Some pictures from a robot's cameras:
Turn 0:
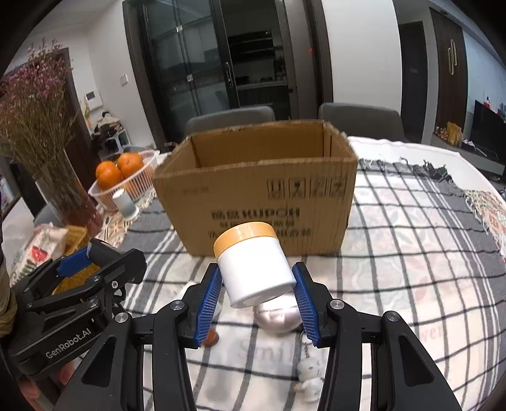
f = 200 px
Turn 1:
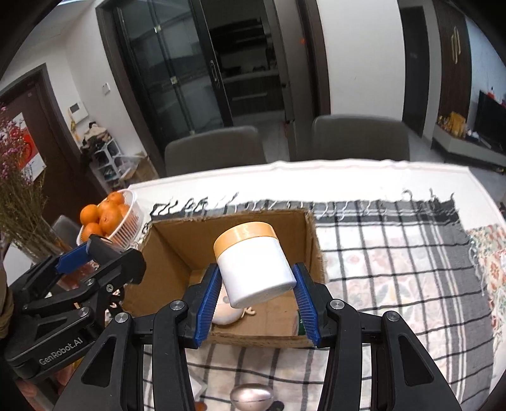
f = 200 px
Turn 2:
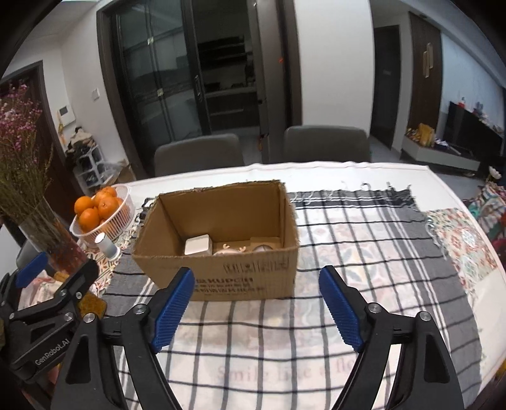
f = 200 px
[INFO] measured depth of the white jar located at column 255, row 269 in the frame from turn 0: 95 mm.
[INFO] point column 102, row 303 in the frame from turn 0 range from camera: 70 mm.
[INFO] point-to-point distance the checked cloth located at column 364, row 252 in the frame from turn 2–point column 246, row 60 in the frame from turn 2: 3656 mm.
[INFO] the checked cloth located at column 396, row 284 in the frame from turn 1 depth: 268 mm.
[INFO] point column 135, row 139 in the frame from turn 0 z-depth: 1558 mm.
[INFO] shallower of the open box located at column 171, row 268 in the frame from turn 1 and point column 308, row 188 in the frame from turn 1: The open box located at column 171, row 268 in the frame from turn 1.
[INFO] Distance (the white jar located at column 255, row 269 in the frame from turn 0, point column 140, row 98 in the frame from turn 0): 1905 mm.
